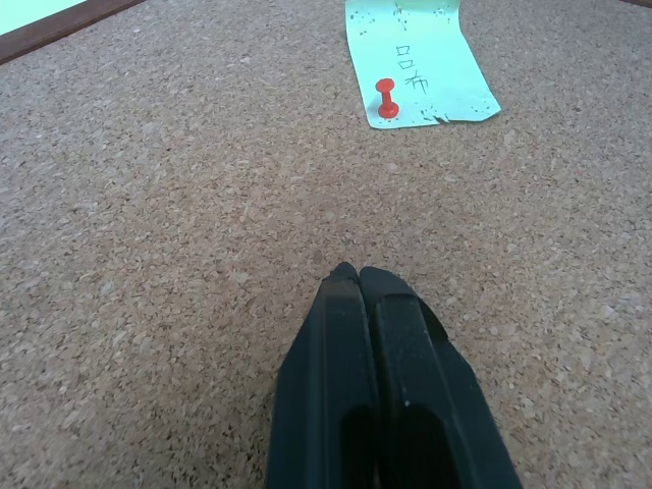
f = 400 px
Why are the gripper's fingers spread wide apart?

They aren't spread apart; the two fingers are closed together.

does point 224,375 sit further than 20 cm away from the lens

no

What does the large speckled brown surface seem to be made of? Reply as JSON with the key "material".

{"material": "cork"}

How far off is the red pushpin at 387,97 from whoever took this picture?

about 14.5 cm

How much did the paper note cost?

I can't tell the note's price from a photo.

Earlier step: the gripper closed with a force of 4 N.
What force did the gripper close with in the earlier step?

4 N

